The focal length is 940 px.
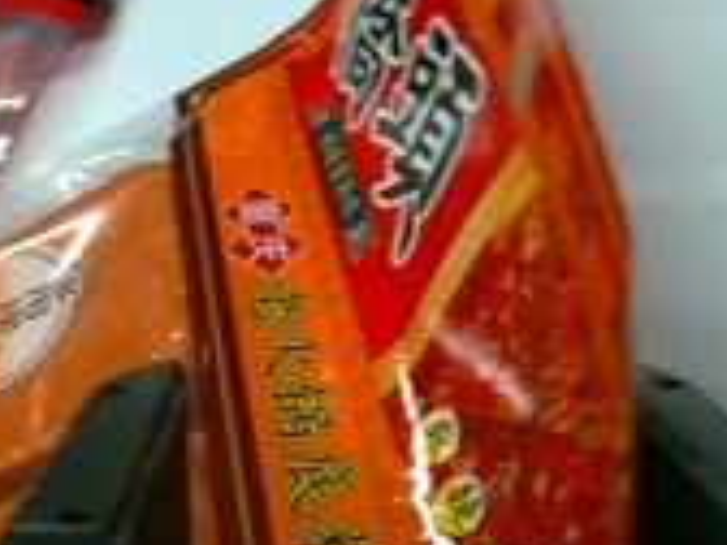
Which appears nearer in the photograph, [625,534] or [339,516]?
[625,534]

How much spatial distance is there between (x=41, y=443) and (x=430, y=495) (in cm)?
7.8

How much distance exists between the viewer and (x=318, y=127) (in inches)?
7.23

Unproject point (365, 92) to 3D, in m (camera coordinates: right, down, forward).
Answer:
(0.000, -0.032, 0.174)

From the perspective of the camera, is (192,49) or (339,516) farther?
(192,49)

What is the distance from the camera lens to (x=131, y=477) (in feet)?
0.263

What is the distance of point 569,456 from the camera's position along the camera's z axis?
0.288ft

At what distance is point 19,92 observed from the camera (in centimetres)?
25.9

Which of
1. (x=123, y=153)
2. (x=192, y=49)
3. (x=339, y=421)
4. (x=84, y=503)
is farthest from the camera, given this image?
(x=192, y=49)

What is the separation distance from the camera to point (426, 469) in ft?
0.355

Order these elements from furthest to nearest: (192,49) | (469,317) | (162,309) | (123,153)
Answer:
(192,49), (123,153), (162,309), (469,317)

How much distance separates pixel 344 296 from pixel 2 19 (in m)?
0.168

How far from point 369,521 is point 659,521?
42mm

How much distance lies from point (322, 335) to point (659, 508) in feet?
0.247

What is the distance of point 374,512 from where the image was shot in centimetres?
11.2

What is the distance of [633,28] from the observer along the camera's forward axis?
183mm

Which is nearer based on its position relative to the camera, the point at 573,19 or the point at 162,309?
the point at 162,309

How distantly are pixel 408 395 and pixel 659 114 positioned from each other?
0.248 ft

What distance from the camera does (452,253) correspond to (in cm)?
12.3

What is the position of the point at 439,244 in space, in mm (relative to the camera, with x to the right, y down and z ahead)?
(10, -4, 129)

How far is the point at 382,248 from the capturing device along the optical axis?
0.505 feet

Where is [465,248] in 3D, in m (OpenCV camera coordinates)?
(0.012, -0.003, 0.119)

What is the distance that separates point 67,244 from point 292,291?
2.13 inches
